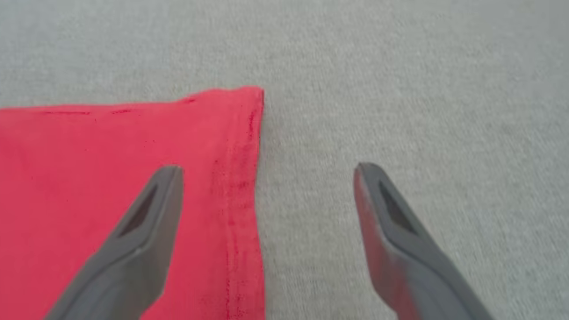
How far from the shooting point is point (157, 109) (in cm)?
26.3

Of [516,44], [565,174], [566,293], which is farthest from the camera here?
[516,44]

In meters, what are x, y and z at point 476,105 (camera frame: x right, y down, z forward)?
(0.122, -0.035, 0.273)

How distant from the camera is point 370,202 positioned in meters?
0.097

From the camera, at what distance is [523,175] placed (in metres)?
0.244

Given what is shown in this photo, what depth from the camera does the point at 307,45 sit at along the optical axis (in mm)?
304

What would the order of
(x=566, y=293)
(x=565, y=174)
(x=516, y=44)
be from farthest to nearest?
(x=516, y=44), (x=565, y=174), (x=566, y=293)

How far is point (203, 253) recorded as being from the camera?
0.211 m

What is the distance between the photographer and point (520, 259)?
0.215 meters

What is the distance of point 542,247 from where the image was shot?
21.9cm

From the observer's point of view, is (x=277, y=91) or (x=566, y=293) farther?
(x=277, y=91)

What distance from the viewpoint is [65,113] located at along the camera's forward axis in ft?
0.857

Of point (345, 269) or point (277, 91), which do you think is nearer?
point (345, 269)

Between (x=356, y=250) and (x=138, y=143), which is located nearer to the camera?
(x=356, y=250)

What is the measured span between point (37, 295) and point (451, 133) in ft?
0.787

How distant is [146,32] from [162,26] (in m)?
0.013

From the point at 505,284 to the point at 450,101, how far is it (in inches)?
4.71

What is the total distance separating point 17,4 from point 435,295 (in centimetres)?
39.6

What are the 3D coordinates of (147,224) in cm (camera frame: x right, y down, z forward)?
(-2.8, 1.3, 8.8)

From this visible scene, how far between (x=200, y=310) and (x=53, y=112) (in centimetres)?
15.7

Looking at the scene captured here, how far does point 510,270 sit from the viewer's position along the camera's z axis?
212 millimetres

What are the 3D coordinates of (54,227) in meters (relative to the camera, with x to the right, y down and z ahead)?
(-0.119, 0.035, 0.220)

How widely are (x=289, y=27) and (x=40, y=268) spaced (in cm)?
22.4
